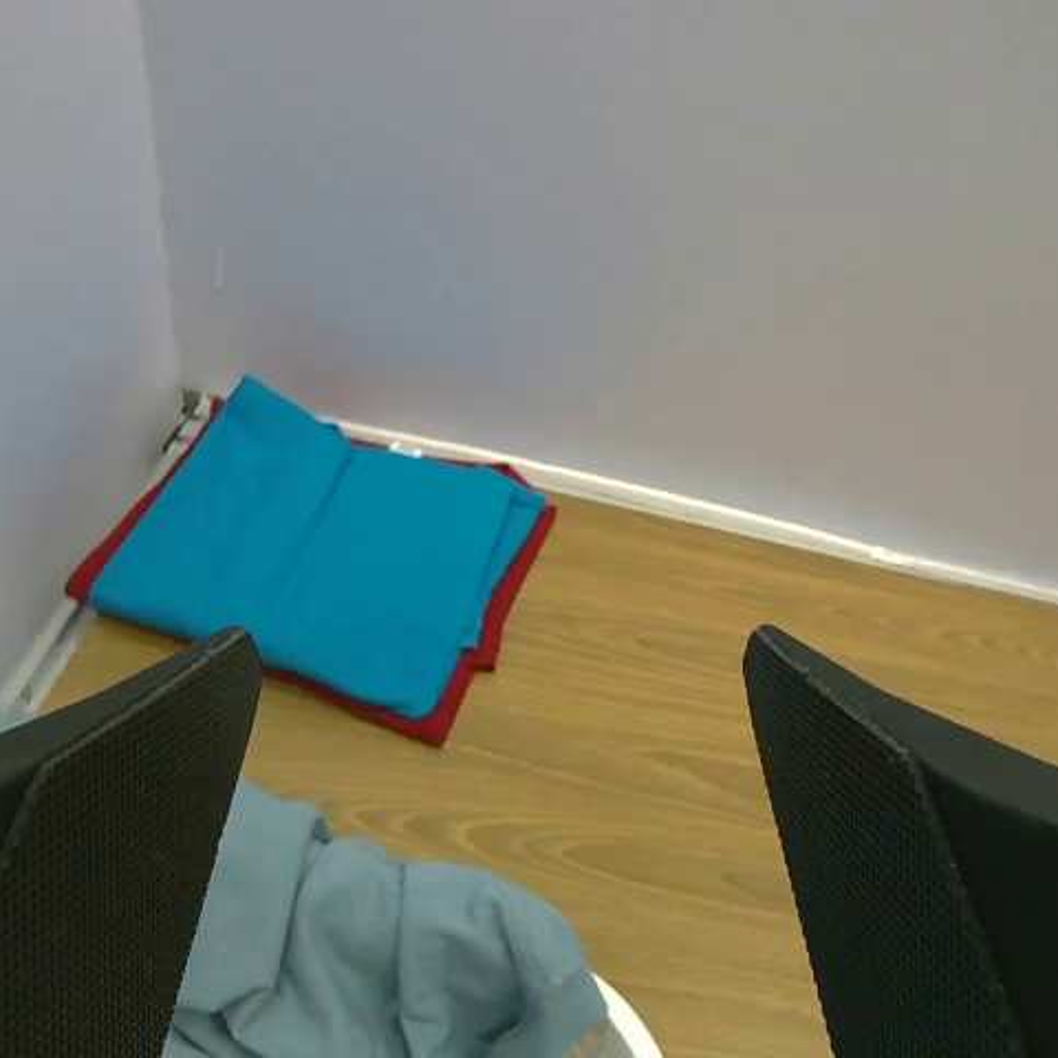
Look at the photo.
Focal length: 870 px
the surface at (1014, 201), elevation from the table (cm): 29.6
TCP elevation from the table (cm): 34.5
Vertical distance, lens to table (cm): 46.3
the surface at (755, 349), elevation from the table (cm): 14.9
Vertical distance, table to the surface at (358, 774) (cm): 0.0
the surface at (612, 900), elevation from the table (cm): 0.0
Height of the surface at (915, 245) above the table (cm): 25.3
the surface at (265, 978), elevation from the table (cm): 9.5
